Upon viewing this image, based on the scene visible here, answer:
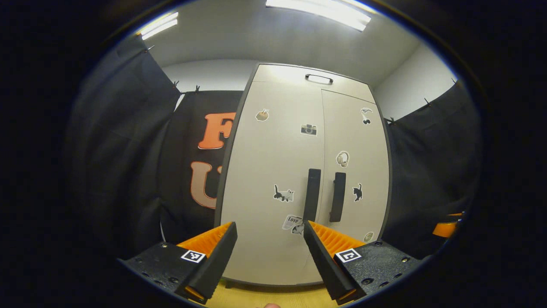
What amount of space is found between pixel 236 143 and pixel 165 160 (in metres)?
0.667

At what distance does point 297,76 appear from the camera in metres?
0.453

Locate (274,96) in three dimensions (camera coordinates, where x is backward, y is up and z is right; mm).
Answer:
(-407, 207, 3)

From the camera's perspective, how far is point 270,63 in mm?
479

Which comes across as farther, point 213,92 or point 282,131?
point 213,92

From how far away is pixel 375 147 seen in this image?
14.24 inches

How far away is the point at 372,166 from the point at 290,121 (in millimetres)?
299

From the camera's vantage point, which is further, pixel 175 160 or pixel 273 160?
pixel 175 160

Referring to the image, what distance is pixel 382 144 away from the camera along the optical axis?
365 mm

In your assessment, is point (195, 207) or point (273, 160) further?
point (195, 207)

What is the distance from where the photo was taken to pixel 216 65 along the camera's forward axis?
1428 mm

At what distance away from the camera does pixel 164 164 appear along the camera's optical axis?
667 mm

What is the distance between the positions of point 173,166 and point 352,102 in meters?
1.017

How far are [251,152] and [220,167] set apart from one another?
1.670ft

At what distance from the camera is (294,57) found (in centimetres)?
146.0

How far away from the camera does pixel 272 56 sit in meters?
1.478

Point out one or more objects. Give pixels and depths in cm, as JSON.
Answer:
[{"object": "cabinet", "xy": [298, 180], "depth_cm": 33.3}]

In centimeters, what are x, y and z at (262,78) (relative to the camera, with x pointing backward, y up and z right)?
(-44.4, 32.0, -4.0)
